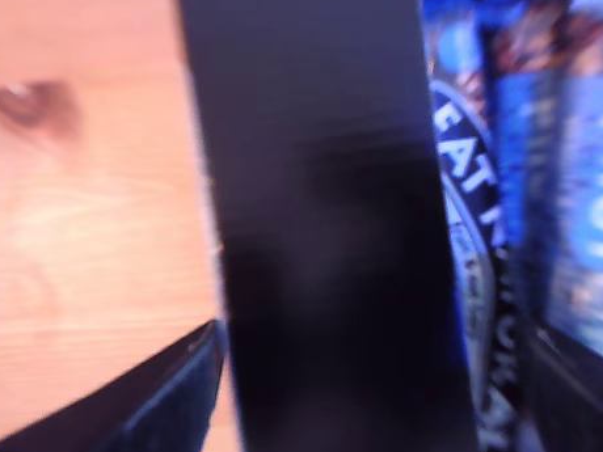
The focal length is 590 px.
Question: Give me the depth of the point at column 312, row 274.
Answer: It's about 0.127 meters away.

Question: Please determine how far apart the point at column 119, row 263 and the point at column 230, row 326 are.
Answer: Best guess: 0.113 meters.

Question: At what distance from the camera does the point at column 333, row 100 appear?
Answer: I'd estimate 0.124 meters.

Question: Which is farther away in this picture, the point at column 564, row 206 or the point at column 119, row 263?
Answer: That's the point at column 119, row 263.

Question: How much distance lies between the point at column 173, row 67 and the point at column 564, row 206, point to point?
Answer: It comes to 0.150 meters.

